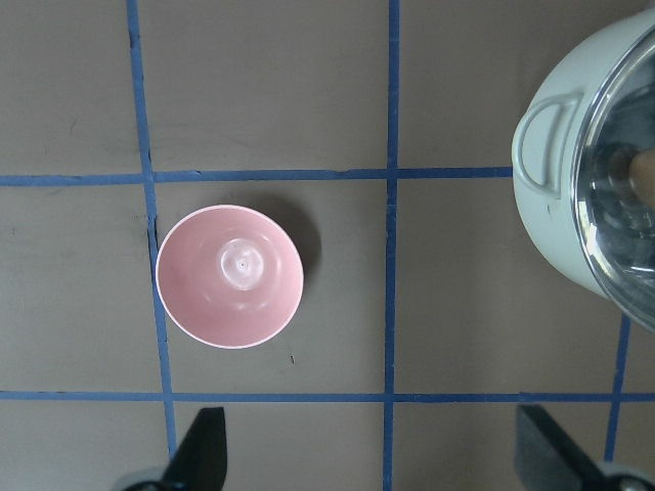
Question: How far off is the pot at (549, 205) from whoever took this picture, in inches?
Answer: 14.9

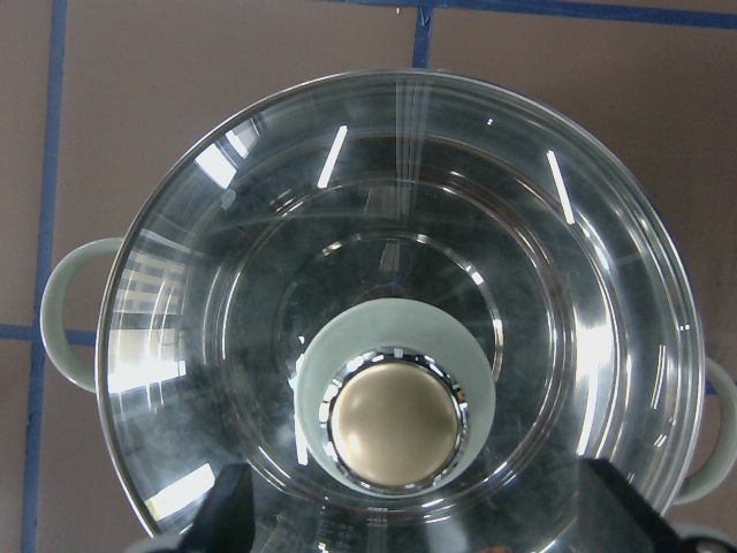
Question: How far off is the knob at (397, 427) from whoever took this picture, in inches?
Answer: 5.8

